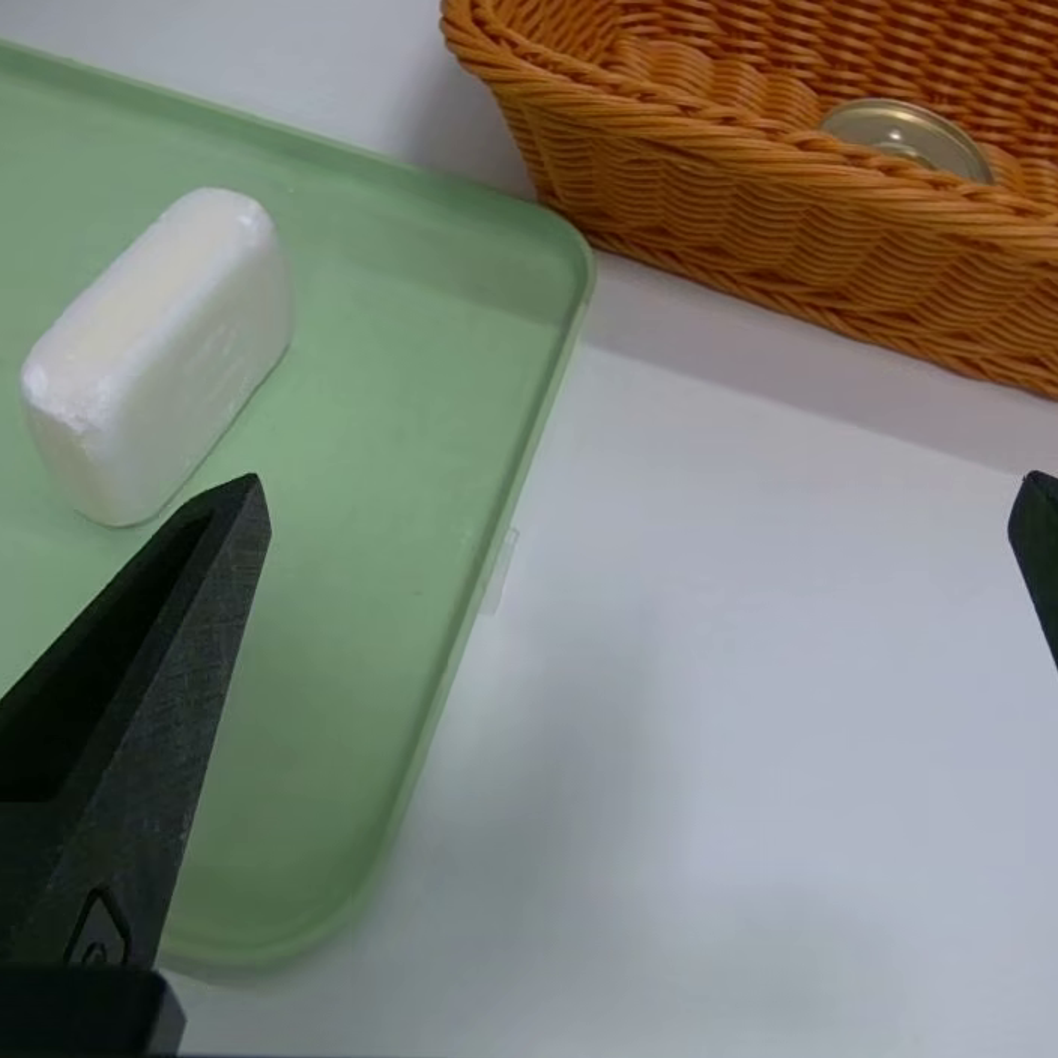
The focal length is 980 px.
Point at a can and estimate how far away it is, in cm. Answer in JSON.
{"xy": [887, 125], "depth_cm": 35.2}
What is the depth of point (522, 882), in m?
0.25
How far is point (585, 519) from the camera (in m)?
0.30
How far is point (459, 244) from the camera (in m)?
0.35
